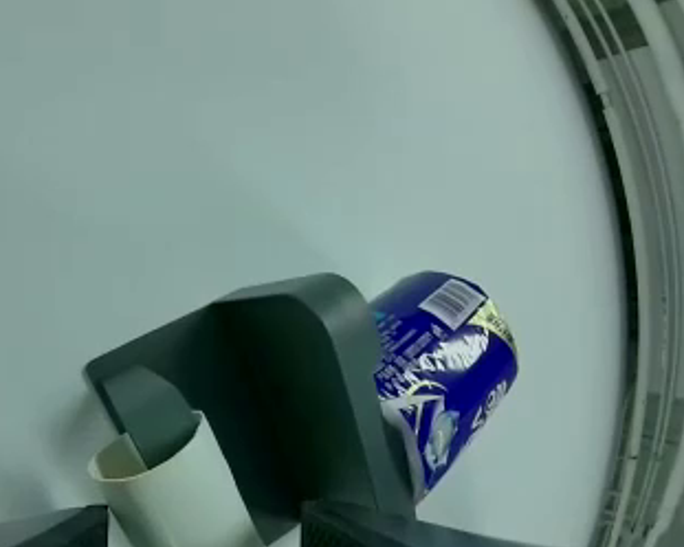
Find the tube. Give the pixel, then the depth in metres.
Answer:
(196, 534), 0.062 metres

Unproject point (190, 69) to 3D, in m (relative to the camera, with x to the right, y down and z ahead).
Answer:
(-0.081, -0.130, 0.181)

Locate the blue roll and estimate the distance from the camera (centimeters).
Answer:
(447, 374), 14.6 centimeters

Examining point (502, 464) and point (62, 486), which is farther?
point (502, 464)

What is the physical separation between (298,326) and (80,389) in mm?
112

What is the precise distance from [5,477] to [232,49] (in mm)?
291

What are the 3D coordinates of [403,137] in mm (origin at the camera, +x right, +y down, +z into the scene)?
(57, -118, 306)

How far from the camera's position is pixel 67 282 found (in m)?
0.120

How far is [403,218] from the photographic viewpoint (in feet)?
0.945

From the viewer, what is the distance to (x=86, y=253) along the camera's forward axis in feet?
0.422

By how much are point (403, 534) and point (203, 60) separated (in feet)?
0.815

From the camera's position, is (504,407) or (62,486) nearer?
(62,486)

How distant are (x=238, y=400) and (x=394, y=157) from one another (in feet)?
0.753

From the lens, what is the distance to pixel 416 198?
30.4 centimetres

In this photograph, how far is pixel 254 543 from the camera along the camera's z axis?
7.4 centimetres

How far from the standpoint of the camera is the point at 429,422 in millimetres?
128

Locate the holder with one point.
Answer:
(267,378)

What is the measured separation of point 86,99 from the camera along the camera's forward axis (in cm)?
13.8

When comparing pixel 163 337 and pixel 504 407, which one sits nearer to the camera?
pixel 163 337

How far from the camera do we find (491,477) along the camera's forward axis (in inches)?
15.02
